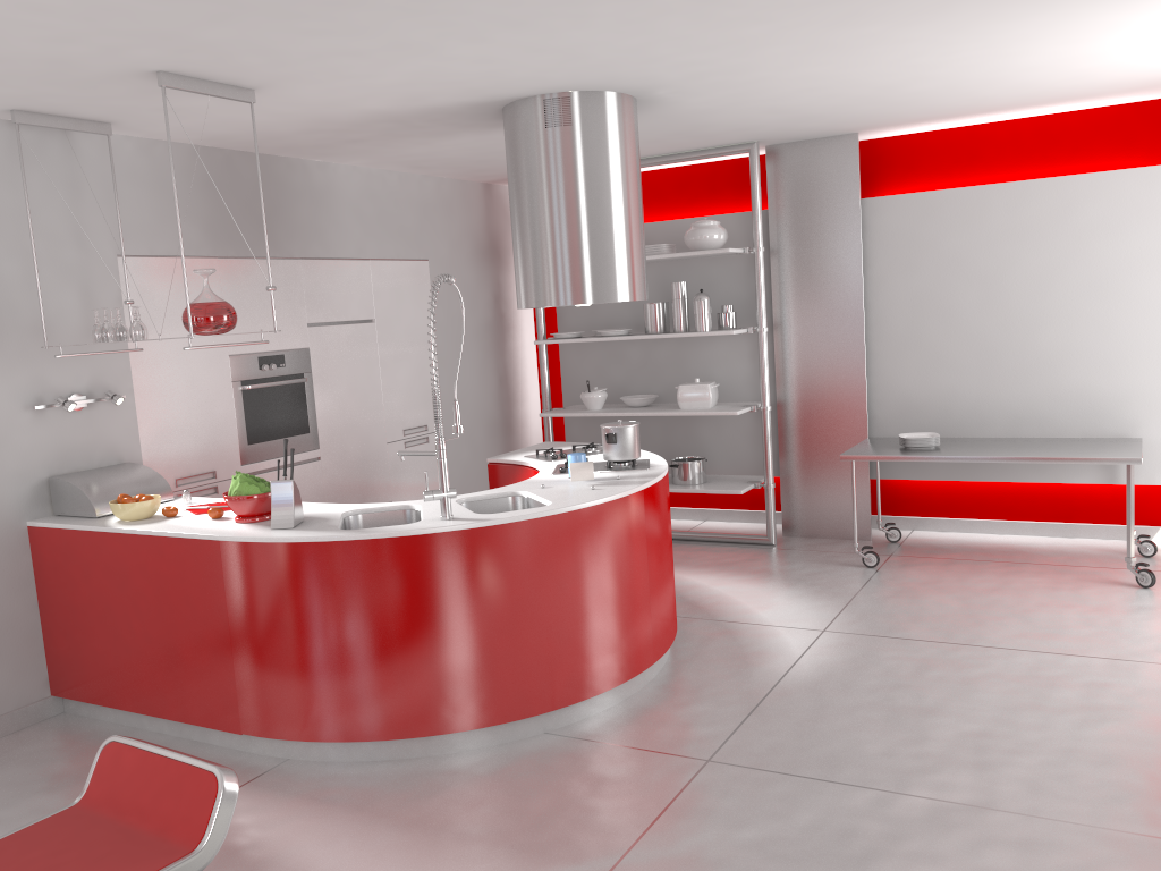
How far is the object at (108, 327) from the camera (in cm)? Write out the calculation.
Edges: (108, 308), (108, 342)
Actual size ≈ 14.0 cm
Apparent size = 342 - 308 = 34 px
Focal length ≈ 1010 px
Distance = focal length · actual size / apparent size = 1010 · 14.0 / 34 = 415.9 cm
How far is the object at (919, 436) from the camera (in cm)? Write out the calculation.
Edges: (899, 434), (939, 436)
Actual size ≈ 24.1 cm
Apparent size = √((939 - 899)² + (436 - 434)²) = 40 px
Distance = focal length · actual size / apparent size = 1010 · 24.1 / 40 = 608.5 cm
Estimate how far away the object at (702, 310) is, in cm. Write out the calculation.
Edges: (700, 288), (704, 332)
Actual size ≈ 28.2 cm
Apparent size = √((704 - 700)² + (332 - 288)²) = 44 px
Distance = focal length · actual size / apparent size = 1010 · 28.2 / 44 = 647.3 cm
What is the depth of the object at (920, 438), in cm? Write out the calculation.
Edges: (899, 437), (940, 437)
Actual size ≈ 24.7 cm
Apparent size = 940 - 899 = 41 px
Distance = focal length · actual size / apparent size = 1010 · 24.7 / 41 = 608.5 cm
